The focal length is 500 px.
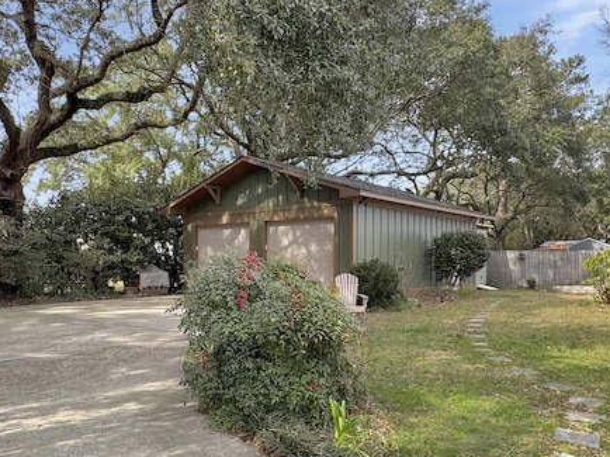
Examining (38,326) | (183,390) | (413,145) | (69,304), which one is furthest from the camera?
(413,145)

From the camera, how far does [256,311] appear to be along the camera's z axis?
3.14 meters

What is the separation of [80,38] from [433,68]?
878 cm

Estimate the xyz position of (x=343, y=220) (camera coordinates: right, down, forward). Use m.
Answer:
(0.82, -0.16, 10.43)

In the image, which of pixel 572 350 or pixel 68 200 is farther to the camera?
pixel 68 200

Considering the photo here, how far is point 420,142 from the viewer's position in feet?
65.0

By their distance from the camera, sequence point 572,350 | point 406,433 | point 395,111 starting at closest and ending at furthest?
point 406,433 < point 572,350 < point 395,111

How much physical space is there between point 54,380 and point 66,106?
9459mm

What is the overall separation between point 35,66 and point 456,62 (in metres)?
11.1

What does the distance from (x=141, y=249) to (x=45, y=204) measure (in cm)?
256

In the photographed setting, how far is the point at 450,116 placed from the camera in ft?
54.4

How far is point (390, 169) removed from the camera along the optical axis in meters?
20.6

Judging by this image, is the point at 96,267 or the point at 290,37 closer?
the point at 290,37

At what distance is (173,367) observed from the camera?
477 cm

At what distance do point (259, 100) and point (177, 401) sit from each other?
2.56 metres

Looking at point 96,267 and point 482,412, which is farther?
point 96,267

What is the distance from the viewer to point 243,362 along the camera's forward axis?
3.09 metres

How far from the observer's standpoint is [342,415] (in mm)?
2790

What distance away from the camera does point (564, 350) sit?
543cm

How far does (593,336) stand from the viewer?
6.30m

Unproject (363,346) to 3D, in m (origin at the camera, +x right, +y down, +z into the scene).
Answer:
(0.61, 1.23, 5.05)

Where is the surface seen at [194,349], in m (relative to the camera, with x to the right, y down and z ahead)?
(-0.76, 0.84, 3.40)

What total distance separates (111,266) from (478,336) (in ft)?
32.7
